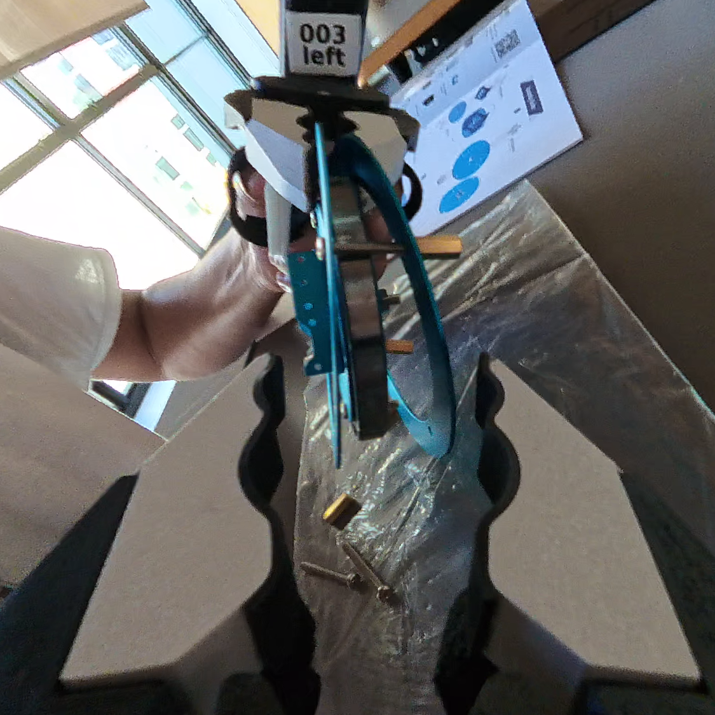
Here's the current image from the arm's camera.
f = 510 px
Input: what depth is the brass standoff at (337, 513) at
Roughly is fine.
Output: 22 cm.
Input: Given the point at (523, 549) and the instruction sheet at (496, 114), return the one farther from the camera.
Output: The instruction sheet at (496, 114).
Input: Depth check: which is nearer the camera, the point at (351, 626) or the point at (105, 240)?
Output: The point at (351, 626).
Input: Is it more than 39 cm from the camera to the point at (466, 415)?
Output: No.
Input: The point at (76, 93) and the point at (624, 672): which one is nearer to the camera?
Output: The point at (624, 672).
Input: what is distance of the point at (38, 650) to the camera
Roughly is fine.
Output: 6 cm.
